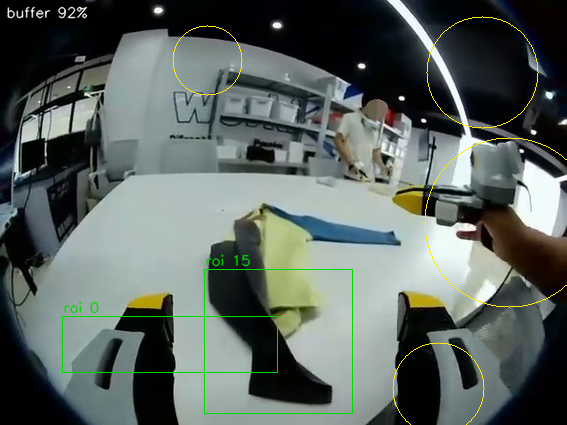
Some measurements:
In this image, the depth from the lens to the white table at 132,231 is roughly 13 inches.
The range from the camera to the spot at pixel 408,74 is 96 inches.
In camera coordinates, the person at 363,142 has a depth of 61 inches.
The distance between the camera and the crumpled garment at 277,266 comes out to 12 inches.
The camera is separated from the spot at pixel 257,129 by 105 inches.
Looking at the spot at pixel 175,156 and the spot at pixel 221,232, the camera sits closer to the spot at pixel 221,232.
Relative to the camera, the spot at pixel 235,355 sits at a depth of 6 inches.
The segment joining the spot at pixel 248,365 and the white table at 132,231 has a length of 16 inches.
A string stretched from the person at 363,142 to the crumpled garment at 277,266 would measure 63 inches.
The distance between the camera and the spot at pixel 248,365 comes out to 6 inches.
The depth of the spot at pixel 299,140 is 120 inches.
